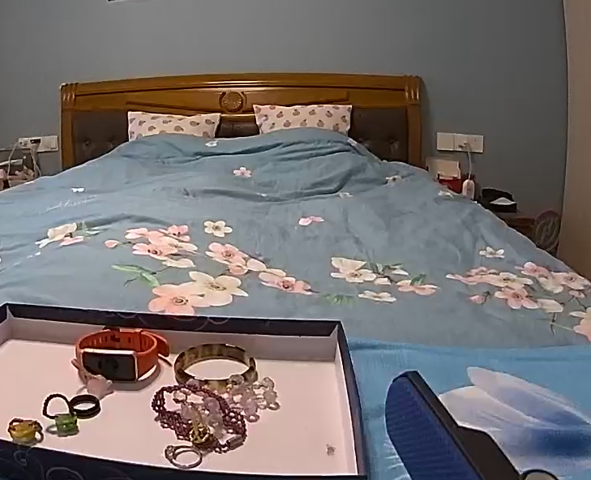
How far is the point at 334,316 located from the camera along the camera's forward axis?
2.138 feet

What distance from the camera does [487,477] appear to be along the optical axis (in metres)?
0.08

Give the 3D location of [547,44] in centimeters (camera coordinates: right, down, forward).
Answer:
(137.7, -99.2, 223.8)

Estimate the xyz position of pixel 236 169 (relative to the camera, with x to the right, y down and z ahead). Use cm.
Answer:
(-22.5, -27.3, 190.2)

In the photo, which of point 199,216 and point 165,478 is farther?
point 199,216

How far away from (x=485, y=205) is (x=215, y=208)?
5.444 feet

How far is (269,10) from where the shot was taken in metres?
2.25

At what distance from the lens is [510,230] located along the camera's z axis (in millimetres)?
1195

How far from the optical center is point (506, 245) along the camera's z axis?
42.59 inches

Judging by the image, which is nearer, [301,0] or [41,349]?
[41,349]

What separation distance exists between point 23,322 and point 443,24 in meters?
2.39

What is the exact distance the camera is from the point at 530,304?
2.453ft

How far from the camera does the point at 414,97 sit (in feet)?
7.47

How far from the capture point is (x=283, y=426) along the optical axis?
309 millimetres

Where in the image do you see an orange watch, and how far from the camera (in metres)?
(119, 353), 0.336 metres

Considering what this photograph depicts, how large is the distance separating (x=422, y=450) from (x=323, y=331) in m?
0.30

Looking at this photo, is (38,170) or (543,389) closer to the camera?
(543,389)

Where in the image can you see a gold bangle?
(214, 365)

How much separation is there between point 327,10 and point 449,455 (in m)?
2.45
